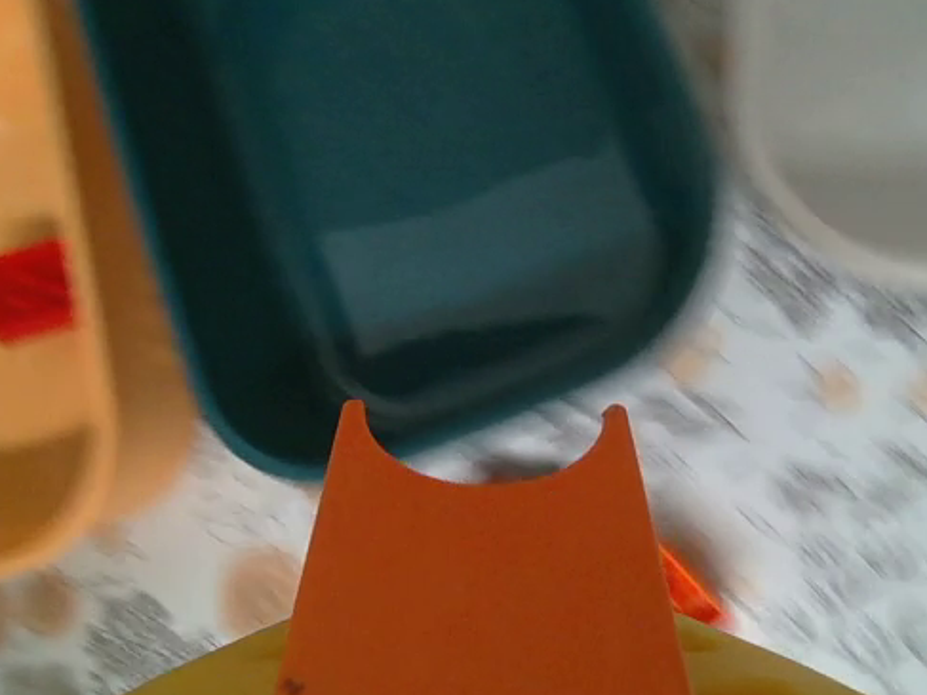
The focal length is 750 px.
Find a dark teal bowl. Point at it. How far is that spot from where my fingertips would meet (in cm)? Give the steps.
Where the fingertips would meet: pixel (475, 652), depth ~ 9.3 cm
Dark teal bowl: pixel (412, 141), depth ~ 27.6 cm
Ahead = object depth - fingertip depth = 27.6 - 9.3 = 18.3 cm
Right of the fingertips ~ -2.1 cm
Down from the fingertips ~ -12.0 cm
Distance = sqrt(ahead**2 + right**2 + down**2) = sqrt(18.3**2 + (-2.1)**2 + (-12.0)**2) = 22.0 cm
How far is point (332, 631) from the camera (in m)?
0.060
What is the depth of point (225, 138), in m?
0.291
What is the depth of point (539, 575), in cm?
6.5
